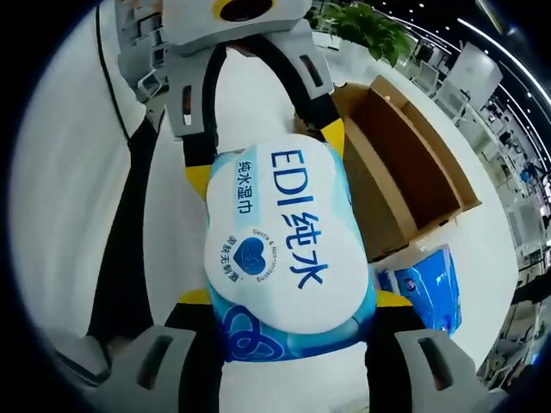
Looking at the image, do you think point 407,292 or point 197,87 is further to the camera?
point 407,292

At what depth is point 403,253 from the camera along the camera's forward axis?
232 millimetres

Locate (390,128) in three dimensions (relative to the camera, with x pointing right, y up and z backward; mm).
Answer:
(186, 149, -272)

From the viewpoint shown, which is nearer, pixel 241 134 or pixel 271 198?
pixel 271 198

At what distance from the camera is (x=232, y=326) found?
0.065 meters

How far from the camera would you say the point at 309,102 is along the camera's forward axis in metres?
0.110

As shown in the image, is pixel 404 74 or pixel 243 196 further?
pixel 404 74

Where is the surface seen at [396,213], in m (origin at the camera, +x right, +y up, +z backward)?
(0.173, -0.007, -0.258)

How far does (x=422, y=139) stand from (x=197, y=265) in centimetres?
37.5

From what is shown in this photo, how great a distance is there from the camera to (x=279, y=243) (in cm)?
7.6

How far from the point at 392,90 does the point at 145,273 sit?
56.9 cm

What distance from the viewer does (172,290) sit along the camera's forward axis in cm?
17.2

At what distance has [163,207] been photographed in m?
0.216

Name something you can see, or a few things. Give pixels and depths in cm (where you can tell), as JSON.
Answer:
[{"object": "potted plant", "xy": [362, 30]}, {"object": "pack", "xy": [284, 250], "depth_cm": 7.5}]

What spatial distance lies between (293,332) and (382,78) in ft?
1.410

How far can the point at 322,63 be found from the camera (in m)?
0.094

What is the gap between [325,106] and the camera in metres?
0.113

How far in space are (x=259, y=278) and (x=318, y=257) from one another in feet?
0.085
